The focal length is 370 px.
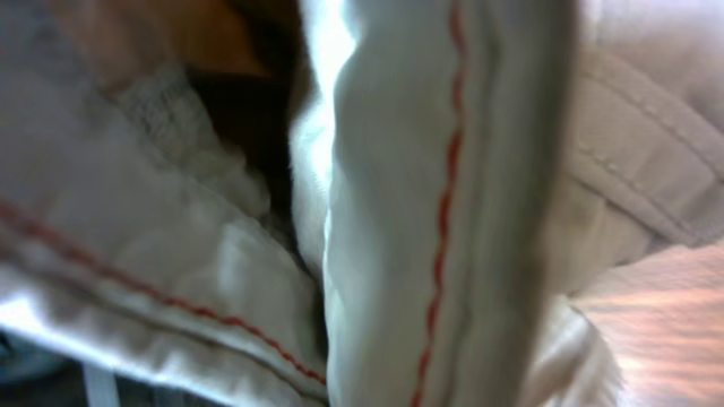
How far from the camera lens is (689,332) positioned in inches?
7.20

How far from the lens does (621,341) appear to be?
195 millimetres

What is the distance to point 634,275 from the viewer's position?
0.19m

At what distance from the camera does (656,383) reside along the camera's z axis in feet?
0.62

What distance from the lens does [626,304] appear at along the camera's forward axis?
0.632 feet

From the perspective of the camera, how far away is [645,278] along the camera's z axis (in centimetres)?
18.7

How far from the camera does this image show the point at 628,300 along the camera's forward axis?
0.19m

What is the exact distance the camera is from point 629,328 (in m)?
0.19

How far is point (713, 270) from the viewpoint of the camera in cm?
17.6
